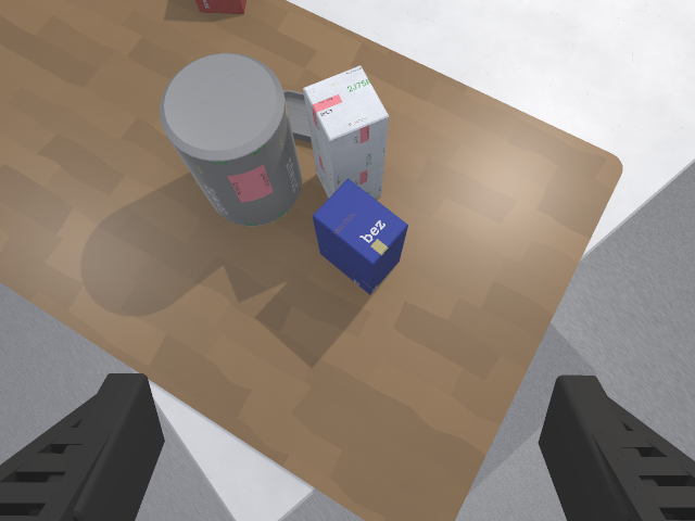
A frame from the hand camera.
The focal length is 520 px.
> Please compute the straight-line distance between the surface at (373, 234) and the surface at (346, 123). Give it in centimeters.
6.7 centimeters.
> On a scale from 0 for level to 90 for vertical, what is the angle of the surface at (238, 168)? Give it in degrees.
90 degrees.
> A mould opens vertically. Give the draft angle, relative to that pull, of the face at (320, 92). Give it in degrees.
90 degrees.
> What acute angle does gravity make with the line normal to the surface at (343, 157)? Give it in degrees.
90 degrees.
